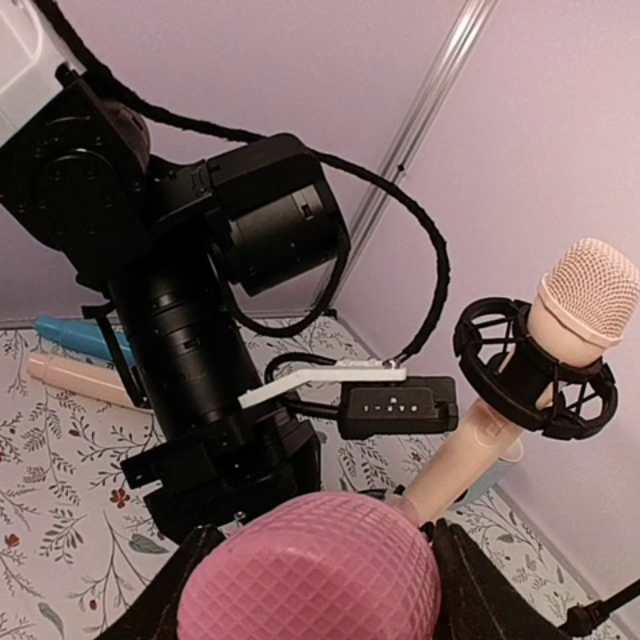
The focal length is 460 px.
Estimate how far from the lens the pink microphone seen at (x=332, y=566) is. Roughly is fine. 0.06 meters
